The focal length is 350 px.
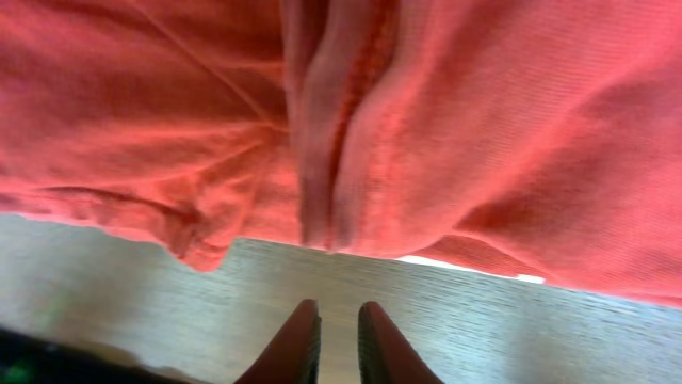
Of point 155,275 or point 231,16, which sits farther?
point 155,275

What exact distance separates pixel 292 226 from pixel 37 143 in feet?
0.317

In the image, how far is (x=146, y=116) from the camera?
112 mm

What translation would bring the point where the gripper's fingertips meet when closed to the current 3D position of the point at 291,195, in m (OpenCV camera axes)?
(-0.017, -0.033, 0.036)

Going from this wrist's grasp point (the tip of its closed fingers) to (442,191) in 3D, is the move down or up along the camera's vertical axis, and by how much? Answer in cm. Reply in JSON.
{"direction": "up", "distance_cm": 3.5}

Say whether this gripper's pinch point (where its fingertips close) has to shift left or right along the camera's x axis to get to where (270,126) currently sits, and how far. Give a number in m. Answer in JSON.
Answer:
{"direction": "left", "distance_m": 0.023}

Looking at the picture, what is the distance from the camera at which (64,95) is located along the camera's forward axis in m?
0.115

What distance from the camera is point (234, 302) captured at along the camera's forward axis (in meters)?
0.191

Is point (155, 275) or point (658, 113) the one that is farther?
point (155, 275)

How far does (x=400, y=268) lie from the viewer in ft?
0.478

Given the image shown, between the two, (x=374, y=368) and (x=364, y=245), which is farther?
(x=364, y=245)

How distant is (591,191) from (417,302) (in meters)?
0.084

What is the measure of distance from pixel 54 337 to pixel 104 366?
4.7 cm

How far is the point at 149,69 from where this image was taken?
0.357 ft

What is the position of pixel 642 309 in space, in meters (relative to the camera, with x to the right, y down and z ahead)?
(0.115, 0.045, 0.129)

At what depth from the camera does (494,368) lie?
17.2 centimetres

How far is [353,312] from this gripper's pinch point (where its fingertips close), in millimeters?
81

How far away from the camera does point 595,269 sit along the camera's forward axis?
10.5 centimetres

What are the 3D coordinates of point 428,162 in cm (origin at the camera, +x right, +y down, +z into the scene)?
(2.7, -0.8, 10.3)

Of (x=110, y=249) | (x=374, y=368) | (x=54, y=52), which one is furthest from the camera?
(x=110, y=249)

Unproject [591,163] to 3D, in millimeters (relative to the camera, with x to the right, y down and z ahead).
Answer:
(74, -8, 100)

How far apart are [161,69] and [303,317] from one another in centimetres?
8.8

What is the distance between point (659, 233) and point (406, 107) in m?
0.081

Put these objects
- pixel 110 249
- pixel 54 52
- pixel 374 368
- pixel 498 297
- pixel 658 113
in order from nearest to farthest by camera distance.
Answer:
pixel 374 368 → pixel 658 113 → pixel 54 52 → pixel 498 297 → pixel 110 249

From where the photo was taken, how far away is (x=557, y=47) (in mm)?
80

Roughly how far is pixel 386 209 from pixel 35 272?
24.8 centimetres

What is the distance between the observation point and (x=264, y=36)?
9.9cm
